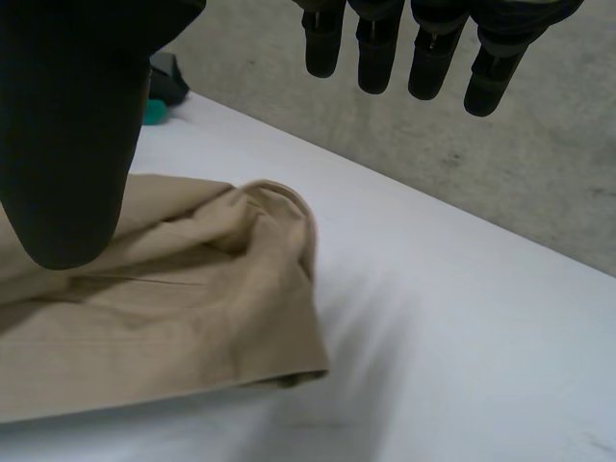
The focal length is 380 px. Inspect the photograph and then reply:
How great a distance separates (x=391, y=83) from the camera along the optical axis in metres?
0.596

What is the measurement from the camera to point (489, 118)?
1.799 ft

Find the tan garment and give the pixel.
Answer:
[164,307]
